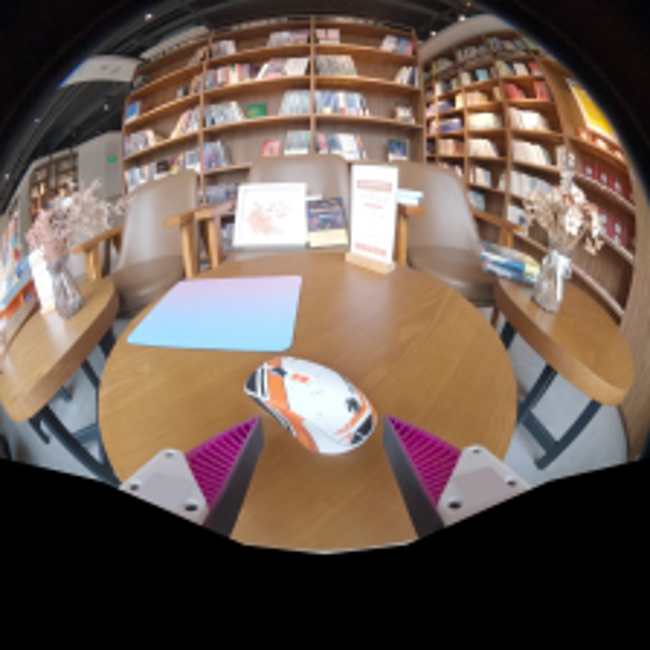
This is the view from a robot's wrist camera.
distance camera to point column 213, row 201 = 168.0 cm
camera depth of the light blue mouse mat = 36.7 cm
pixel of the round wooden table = column 436, row 335
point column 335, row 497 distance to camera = 15.9 cm
